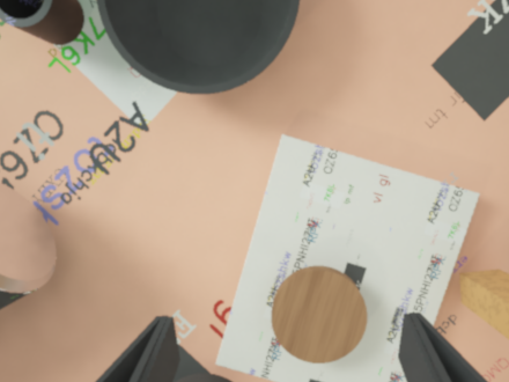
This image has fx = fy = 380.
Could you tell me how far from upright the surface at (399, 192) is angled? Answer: 90°.
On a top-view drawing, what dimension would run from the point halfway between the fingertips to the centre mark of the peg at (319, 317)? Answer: 1.2 inches.
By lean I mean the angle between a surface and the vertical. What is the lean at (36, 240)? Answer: 0°.
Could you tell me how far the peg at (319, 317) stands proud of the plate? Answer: 0.4 inches.
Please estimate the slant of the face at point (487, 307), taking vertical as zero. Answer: 0°.
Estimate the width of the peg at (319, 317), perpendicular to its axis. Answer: 2.1 inches.
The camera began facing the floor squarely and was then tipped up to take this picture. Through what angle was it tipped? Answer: 7°.
